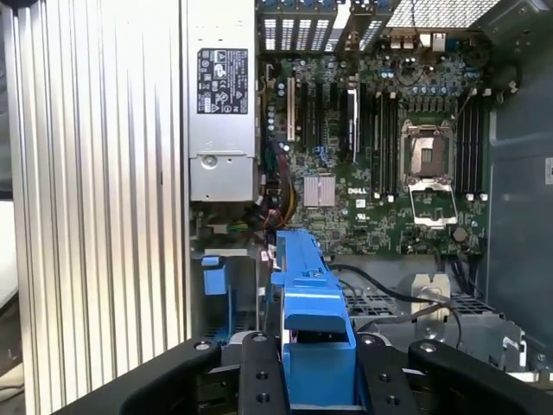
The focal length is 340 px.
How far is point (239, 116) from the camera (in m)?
0.34
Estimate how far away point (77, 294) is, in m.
0.53
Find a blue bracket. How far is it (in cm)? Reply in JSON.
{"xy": [307, 298], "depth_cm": 11.3}
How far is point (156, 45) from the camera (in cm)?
50.9
